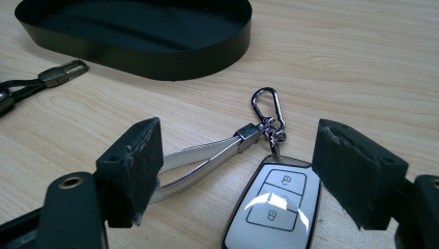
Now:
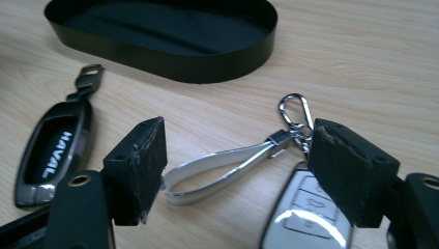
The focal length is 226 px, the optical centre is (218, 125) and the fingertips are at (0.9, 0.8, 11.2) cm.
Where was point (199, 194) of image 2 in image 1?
[167, 191]
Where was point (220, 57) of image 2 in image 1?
[195, 53]
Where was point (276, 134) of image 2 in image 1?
[245, 128]
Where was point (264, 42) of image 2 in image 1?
[238, 36]
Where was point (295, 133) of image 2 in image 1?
[265, 127]
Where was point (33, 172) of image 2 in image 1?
out of view
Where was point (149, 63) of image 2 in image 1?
[123, 62]
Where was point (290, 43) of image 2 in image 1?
[266, 37]
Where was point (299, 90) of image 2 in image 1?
[273, 84]
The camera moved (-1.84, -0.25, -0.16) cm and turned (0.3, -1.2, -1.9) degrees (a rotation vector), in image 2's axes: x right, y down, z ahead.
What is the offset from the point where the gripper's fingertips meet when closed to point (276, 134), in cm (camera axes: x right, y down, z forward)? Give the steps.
Match in image 1: (245, 128)
Lens distortion: small
With the camera's turn undone = (245, 128) rotated by (-0.3, 1.2, 1.9) degrees = (250, 130)
Shift in x = 250 - 276 = -26 px
Pixels from centre = 250 - 218 = 32 px
Depth = (focal length * move right - pixels from centre * move ahead) / shift = (226 * (-1.84) - 32 * (-0.16)) / (-26) = (-415.84 - (-5.12)) / (-26) = -410.72 / (-26) = 15.8 cm
Right of the camera = (x - centre x) * depth / focal length = (276 - 218) * 15.8 / 226 = 4.1 cm
Down from the camera = (y - centre y) * depth / focal length = (134 - 125) * 15.8 / 226 = 0.6 cm
Offset = (right, down, depth) - fingertips = (4.1, 0.6, 15.8) - (0.9, 0.8, 11.2) = (3.2, -0.2, 4.6) cm
Between the fingers? no
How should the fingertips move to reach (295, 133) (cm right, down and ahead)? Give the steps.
Match in image 1: (265, 127)
Lens distortion: small
With the camera's turn undone = (265, 127) rotated by (-0.3, 1.2, 1.9) degrees = (270, 130)
Shift in x = 270 - 295 = -25 px
Pixels from centre = 270 - 218 = 52 px
Depth = (focal length * move right - pixels from centre * move ahead) / shift = (226 * (-1.84) - 52 * (-0.16)) / (-25) = (-415.84 - (-8.32)) / (-25) = -407.52 / (-25) = 16.3 cm
Right of the camera = (x - centre x) * depth / focal length = (295 - 218) * 16.3 / 226 = 5.6 cm
Down from the camera = (y - centre y) * depth / focal length = (133 - 125) * 16.3 / 226 = 0.6 cm
Offset = (right, down, depth) - fingertips = (5.6, 0.6, 16.3) - (0.9, 0.8, 11.2) = (4.7, -0.2, 5.1) cm
Between the fingers? no
